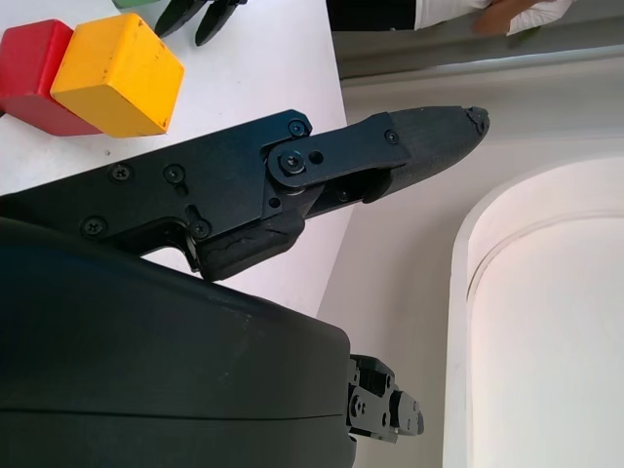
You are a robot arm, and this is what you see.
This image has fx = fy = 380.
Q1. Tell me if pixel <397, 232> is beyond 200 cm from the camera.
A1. No.

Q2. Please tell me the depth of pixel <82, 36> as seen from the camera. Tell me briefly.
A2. 22.6 cm, roughly.

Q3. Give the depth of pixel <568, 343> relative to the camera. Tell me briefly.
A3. Roughly 87.1 cm.

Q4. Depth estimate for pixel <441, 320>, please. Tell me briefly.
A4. Close to 101.4 cm.

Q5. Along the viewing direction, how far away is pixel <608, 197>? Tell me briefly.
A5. 107.9 cm.

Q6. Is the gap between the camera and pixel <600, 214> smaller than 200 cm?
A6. Yes.

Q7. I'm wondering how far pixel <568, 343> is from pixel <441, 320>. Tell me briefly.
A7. 28.9 cm or so.

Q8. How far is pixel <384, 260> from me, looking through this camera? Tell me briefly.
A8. Depth: 119.6 cm.

